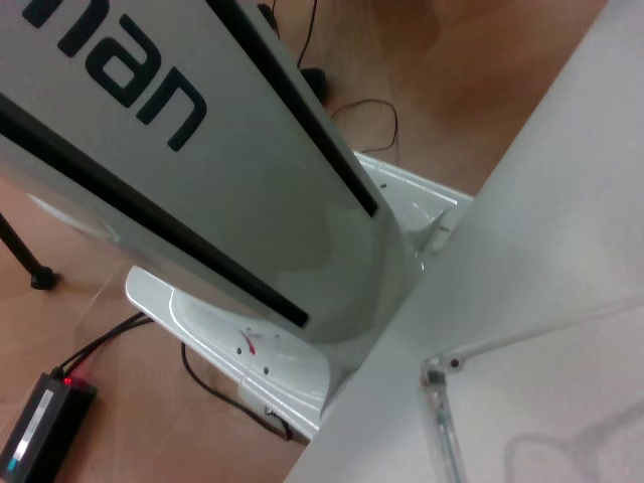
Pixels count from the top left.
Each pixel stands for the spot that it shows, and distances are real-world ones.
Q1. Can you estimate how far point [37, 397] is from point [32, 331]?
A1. 200 millimeters.

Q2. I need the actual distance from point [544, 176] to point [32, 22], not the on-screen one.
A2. 264 millimeters.

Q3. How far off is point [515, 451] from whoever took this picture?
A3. 237 millimeters.

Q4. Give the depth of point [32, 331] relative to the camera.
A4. 1300 millimeters.

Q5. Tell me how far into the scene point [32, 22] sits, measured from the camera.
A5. 314 millimeters.

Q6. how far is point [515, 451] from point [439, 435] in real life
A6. 30 millimeters.

